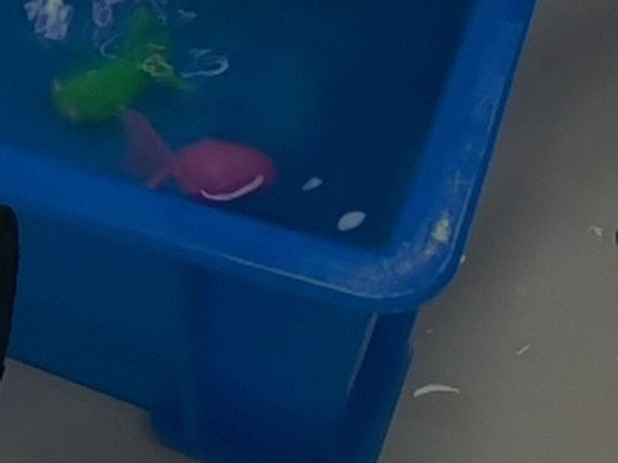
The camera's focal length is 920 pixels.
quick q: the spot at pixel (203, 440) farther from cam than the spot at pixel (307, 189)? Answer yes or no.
no
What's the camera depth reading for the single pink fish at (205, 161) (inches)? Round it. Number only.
8
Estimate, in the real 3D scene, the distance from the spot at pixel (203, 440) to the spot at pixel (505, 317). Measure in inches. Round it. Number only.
3
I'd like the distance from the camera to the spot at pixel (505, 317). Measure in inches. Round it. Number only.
9
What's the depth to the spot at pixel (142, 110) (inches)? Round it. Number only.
9
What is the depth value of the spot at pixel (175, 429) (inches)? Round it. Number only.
8
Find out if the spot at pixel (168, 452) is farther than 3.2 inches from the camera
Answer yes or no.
yes
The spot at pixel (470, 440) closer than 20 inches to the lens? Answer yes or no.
yes
